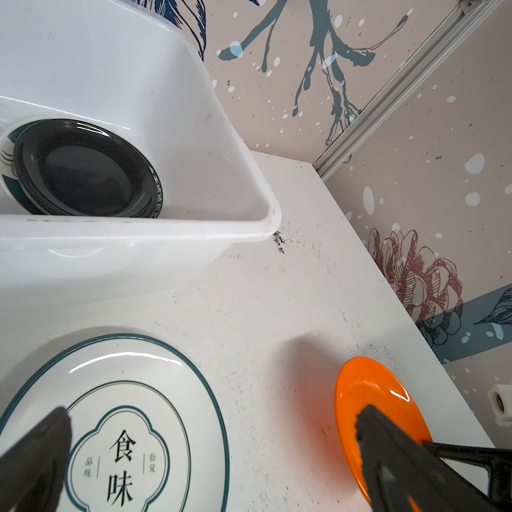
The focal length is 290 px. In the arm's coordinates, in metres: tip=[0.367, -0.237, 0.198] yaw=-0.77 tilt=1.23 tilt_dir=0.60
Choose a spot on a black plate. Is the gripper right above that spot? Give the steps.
Black plate: pixel (83, 169)
Spot straight below the gripper: (88, 479)
Error right in the picture ≈ -0.081 m
Error up in the picture ≈ 0.271 m
Picture right, in the arm's axes = (cos(yaw), sin(yaw)) = (cos(-0.77), sin(-0.77)) = (0.718, -0.696)
Picture up, in the arm's axes = (-sin(yaw), cos(yaw)) = (0.696, 0.718)
Move = error right × picture right + error up × picture up = -0.081 × (0.718, -0.696) + 0.271 × (0.696, 0.718) = (0.130, 0.251) m
New position = tip + move = (0.367, -0.237) + (0.130, 0.251) = (0.497, 0.014) m
Distance to move = √(0.130² + 0.251²) = 0.283 m
Lined up (within 0.02 m)? 0.283 ≥ 0.02, so no
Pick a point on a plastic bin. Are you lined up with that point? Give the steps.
Plastic bin: pixel (114, 225)
Spot straight below the gripper: (88, 479)
Error right in the picture ≈ -0.041 m (measured in the arm's xy plane; from this camera angle, the point appears right of the landing spot)
Error up in the picture ≈ 0.097 m
Picture right, in the arm's axes = (cos(yaw), sin(yaw)) = (cos(-0.77), sin(-0.77)) = (0.718, -0.696)
Picture up, in the arm's axes = (-sin(yaw), cos(yaw)) = (0.696, 0.718)
Move = error right × picture right + error up × picture up = -0.041 × (0.718, -0.696) + 0.097 × (0.696, 0.718) = (0.038, 0.098) m
New position = tip + move = (0.367, -0.237) + (0.038, 0.098) = (0.405, -0.139) m
Distance to move = √(0.038² + 0.098²) = 0.105 m
Lined up (within 0.02 m)? 0.105 ≥ 0.02, so no
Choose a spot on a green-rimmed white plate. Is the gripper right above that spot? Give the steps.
Green-rimmed white plate: pixel (6, 165)
Spot straight below the gripper: (88, 479)
Error right in the picture ≈ -0.147 m
Error up in the picture ≈ 0.236 m
Picture right, in the arm's axes = (cos(yaw), sin(yaw)) = (cos(-0.77), sin(-0.77)) = (0.718, -0.696)
Picture up, in the arm's axes = (-sin(yaw), cos(yaw)) = (0.696, 0.718)
Move = error right × picture right + error up × picture up = -0.147 × (0.718, -0.696) + 0.236 × (0.696, 0.718) = (0.059, 0.272) m
New position = tip + move = (0.367, -0.237) + (0.059, 0.272) = (0.426, 0.035) m
Distance to move = √(0.059² + 0.272²) = 0.278 m
Lined up (within 0.02 m)? 0.278 ≥ 0.02, so no
